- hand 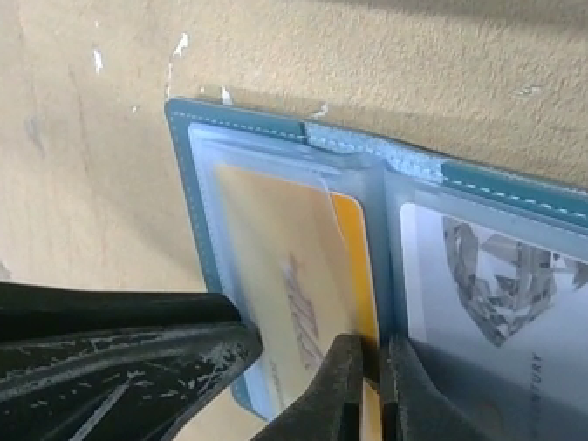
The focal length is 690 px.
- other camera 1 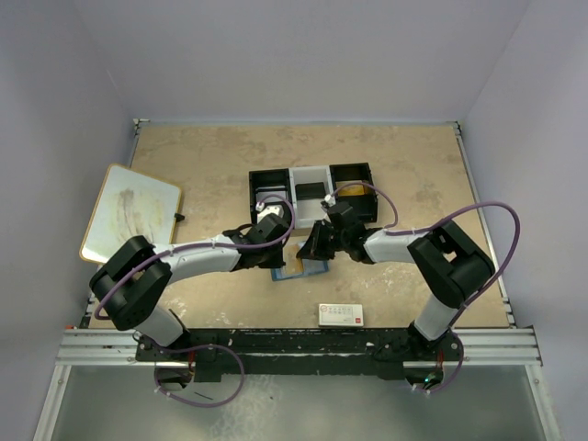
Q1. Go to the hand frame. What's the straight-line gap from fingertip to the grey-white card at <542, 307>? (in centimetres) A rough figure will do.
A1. Something like 5 centimetres.

